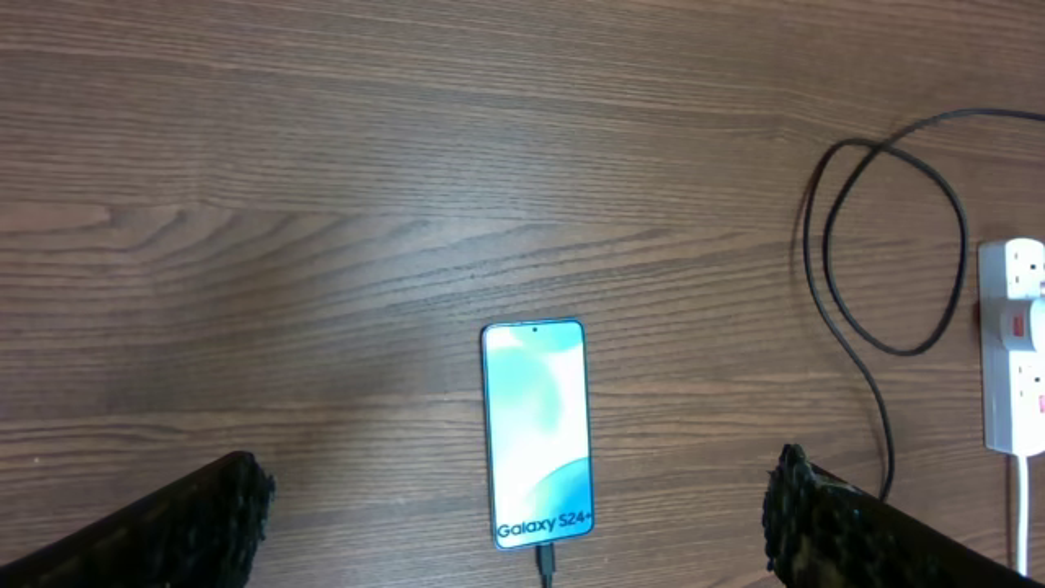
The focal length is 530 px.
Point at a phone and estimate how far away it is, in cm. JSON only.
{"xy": [536, 407], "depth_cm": 37.5}
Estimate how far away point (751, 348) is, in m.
0.441
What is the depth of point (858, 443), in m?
0.475
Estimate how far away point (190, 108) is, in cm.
32.2
